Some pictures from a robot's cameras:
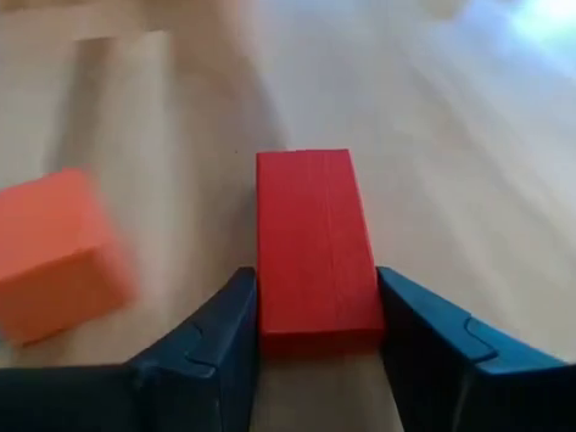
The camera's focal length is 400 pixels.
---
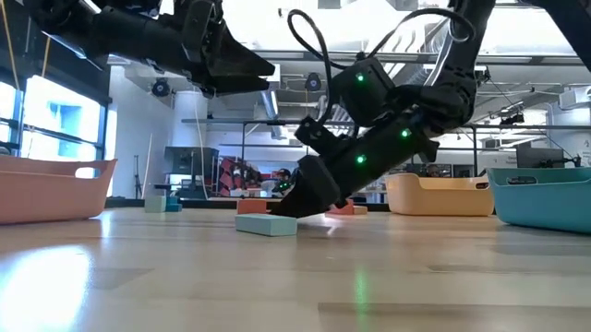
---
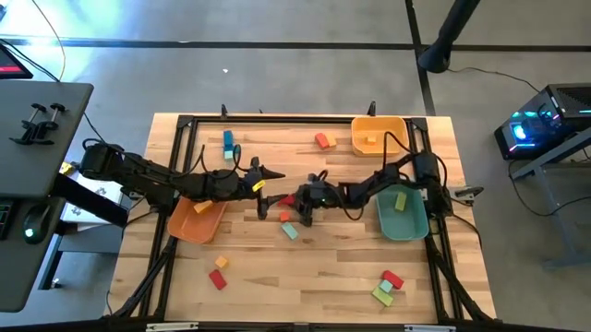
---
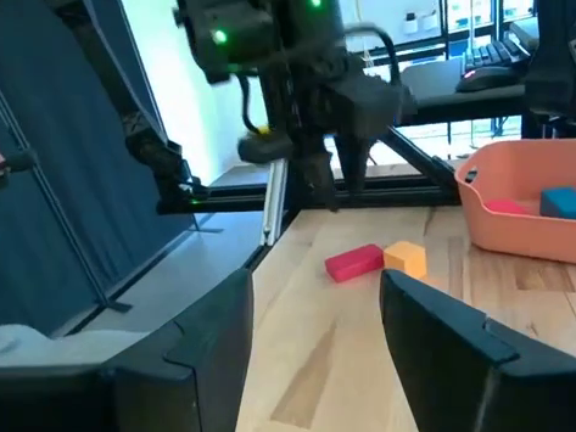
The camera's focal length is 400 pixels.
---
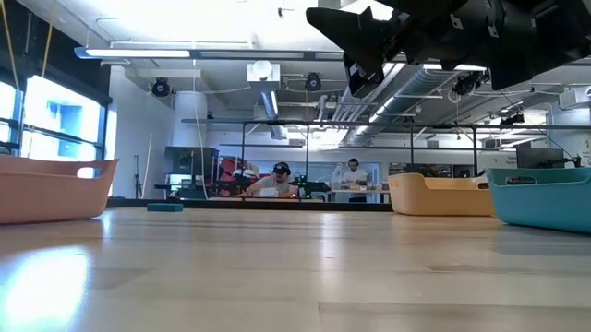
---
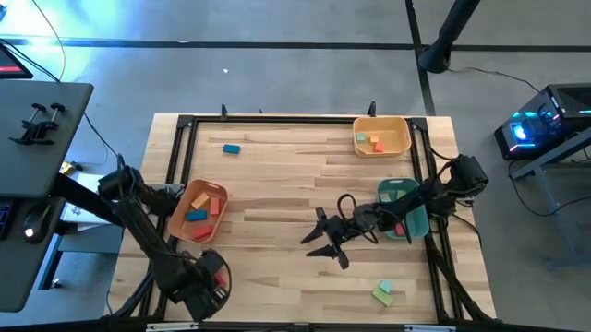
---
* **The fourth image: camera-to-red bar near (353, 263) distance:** 0.415 metres
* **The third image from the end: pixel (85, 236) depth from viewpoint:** 2.121 metres
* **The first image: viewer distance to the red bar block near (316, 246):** 0.101 metres
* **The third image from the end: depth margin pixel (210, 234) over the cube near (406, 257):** 2.428 metres
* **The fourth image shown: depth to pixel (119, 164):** 2.335 metres
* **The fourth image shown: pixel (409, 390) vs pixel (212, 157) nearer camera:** Pixel (409, 390)
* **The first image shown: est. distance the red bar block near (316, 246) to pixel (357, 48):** 0.112 metres
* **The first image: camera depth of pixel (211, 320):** 0.074 metres
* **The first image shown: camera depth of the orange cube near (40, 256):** 0.083 metres
